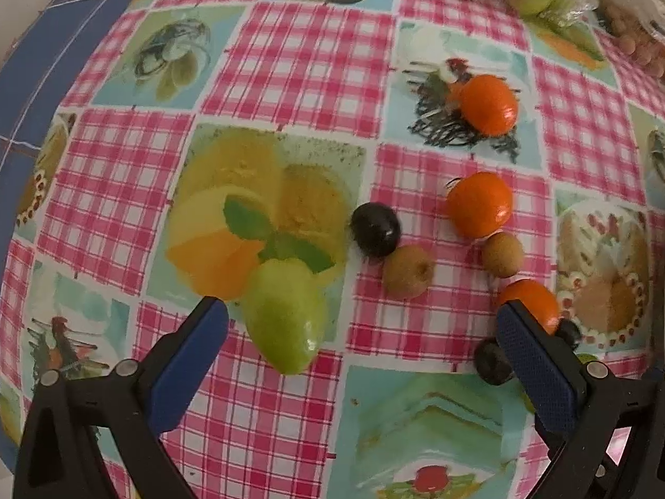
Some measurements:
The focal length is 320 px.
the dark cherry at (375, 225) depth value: 153 millimetres.
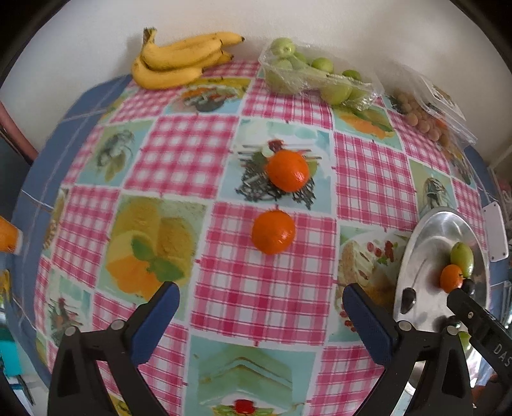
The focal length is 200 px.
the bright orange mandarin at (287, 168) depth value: 167 millimetres.
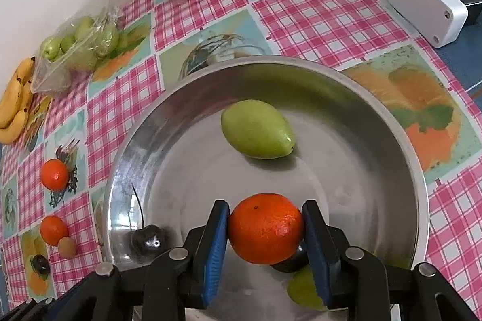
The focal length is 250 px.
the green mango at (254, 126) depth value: 160 millimetres.
